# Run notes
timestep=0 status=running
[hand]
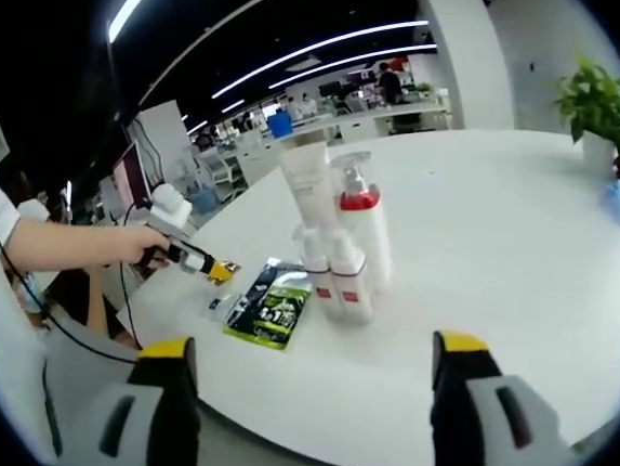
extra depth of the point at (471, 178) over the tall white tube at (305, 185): 0.6 feet.
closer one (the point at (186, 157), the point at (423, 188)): The point at (423, 188).
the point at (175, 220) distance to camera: 1.0 feet.
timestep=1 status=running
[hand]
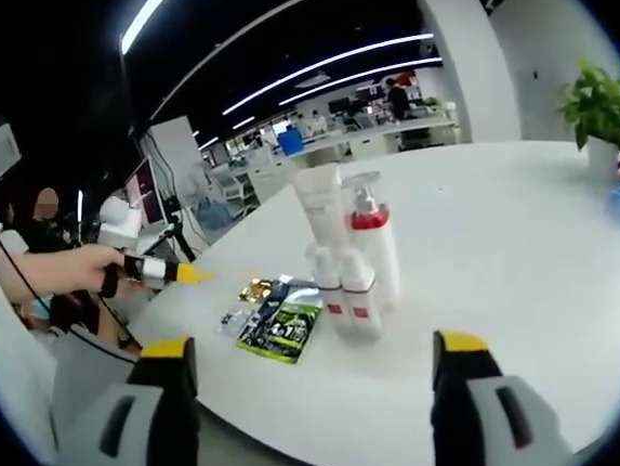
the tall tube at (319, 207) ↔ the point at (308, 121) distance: 17.7 feet.
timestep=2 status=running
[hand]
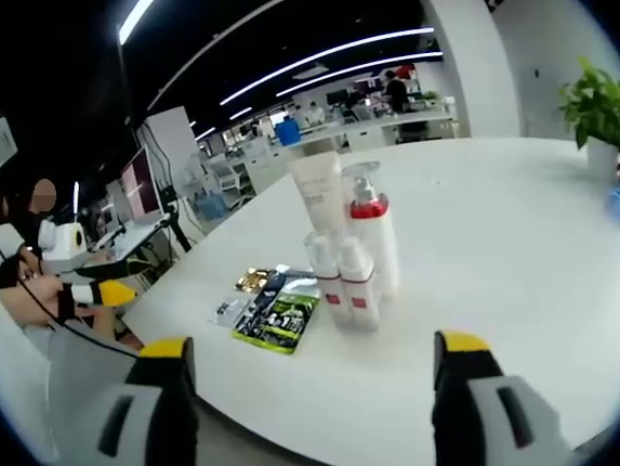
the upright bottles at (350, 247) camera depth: 0.6 feet.
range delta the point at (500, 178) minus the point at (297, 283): 0.2 feet.
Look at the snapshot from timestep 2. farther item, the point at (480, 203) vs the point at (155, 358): The point at (480, 203).
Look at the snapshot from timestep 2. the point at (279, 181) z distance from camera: 3.5 feet.
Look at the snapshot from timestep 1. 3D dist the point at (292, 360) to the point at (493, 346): 0.8 feet.
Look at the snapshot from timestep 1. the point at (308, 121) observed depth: 16.3 feet.
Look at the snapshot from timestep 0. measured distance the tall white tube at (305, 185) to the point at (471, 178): 1.4 feet.
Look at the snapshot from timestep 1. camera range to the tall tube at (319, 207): 0.8 feet.
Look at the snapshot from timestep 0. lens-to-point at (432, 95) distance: 11.4 feet.
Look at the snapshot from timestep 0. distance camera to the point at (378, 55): 12.7 feet.
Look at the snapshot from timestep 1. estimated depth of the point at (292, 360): 0.8 feet.
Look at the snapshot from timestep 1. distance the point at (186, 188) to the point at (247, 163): 5.2 feet.
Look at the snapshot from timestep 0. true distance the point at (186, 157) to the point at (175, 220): 13.7 feet.
